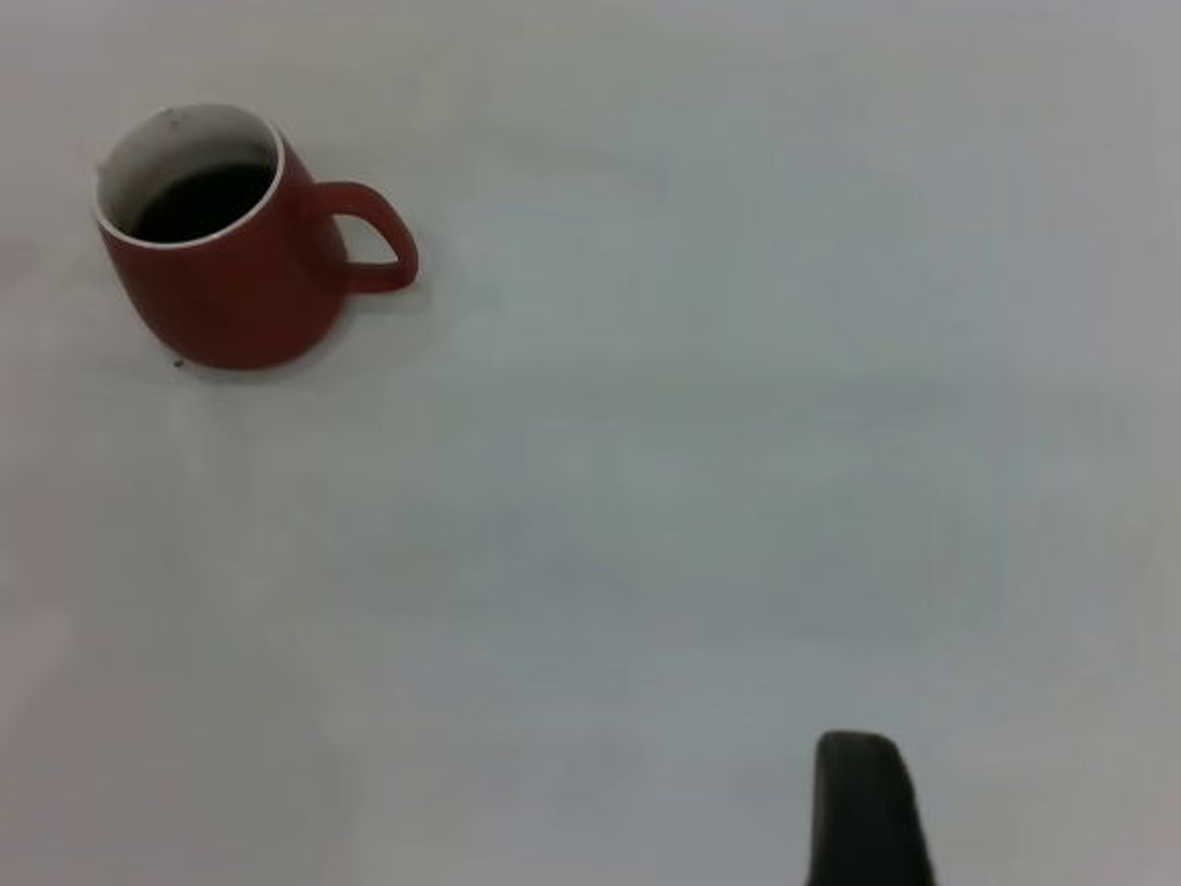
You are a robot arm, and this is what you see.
The red cup seen at (242, 296) measures 9 cm across.
Measured from the camera, the coffee seen at (201, 204) is 55 cm away.
The estimated distance from the coffee seen at (201, 204) to the handle seen at (357, 199) is 8 cm.
Measured from the camera, the red cup seen at (242, 296) is 52 cm away.
